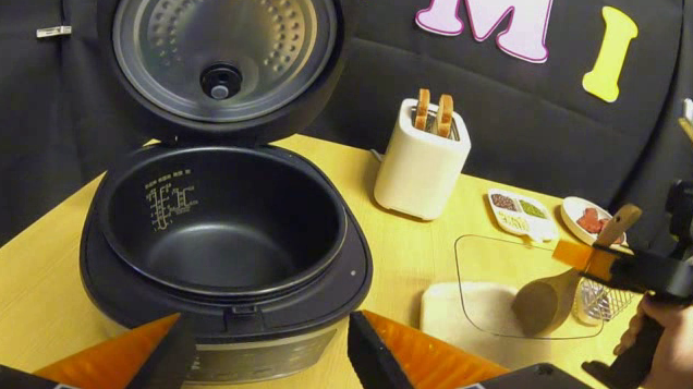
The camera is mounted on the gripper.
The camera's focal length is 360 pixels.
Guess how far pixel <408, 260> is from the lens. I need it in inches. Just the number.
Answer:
19.6
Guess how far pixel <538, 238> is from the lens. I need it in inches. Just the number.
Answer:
23.8
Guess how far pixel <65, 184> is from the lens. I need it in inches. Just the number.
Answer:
30.9
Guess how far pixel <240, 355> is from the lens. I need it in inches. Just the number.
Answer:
8.0
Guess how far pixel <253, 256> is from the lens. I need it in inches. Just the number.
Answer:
14.7
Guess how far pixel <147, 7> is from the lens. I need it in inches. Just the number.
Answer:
8.4
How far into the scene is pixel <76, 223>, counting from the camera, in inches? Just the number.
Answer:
14.9
